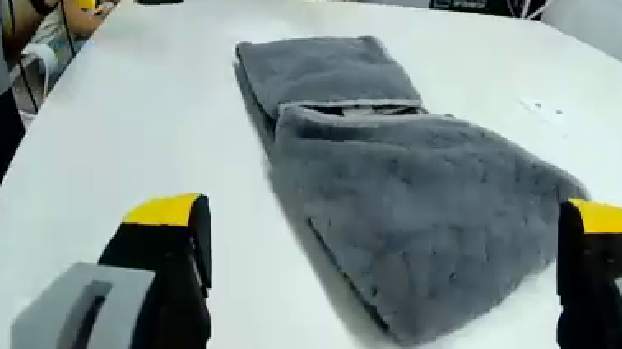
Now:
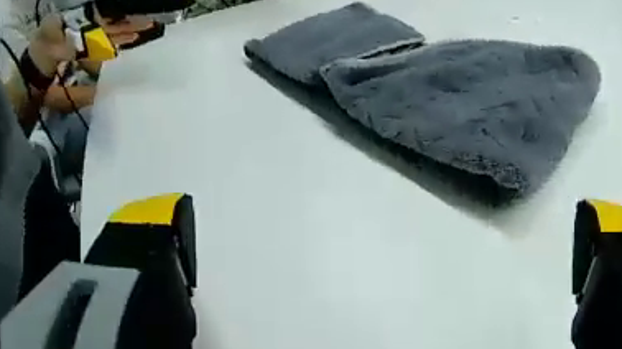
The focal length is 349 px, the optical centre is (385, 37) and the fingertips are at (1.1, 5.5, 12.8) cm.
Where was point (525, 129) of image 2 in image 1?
[456, 267]
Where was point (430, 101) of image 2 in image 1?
[375, 188]
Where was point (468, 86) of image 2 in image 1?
[426, 186]
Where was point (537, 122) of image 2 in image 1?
[474, 263]
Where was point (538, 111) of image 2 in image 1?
[486, 247]
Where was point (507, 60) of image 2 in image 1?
[491, 165]
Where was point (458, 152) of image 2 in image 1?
[361, 269]
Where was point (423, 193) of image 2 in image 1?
[318, 289]
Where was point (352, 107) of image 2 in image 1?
[285, 166]
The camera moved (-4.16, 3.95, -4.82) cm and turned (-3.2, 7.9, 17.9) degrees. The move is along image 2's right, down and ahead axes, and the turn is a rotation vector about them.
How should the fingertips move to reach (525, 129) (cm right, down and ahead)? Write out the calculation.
Same point in image 1: (456, 267)
Lens distortion: too large to triangulate
Estimated depth ≈ 20.4 cm
Right of the camera ≈ 8.9 cm
Down from the camera ≈ 5.8 cm
Offset = (right, down, depth) - fingertips = (8.9, 5.8, 20.4) - (1.1, 5.5, 12.8) = (7.8, 0.3, 7.6) cm
Between the fingers? no
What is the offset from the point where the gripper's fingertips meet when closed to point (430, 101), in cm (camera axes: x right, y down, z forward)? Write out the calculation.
Same point in image 1: (375, 188)
Lens distortion: too large to triangulate
Estimated depth ≈ 24.0 cm
Right of the camera = (x - centre x) × depth / focal length = (430 - 385) × 24.0 / 349 = 3.1 cm
Down from the camera = (y - centre y) × depth / focal length = (101 - 37) × 24.0 / 349 = 4.4 cm
Offset = (right, down, depth) - fingertips = (3.1, 4.4, 24.0) - (1.1, 5.5, 12.8) = (2.0, -1.1, 11.2) cm
Between the fingers? no
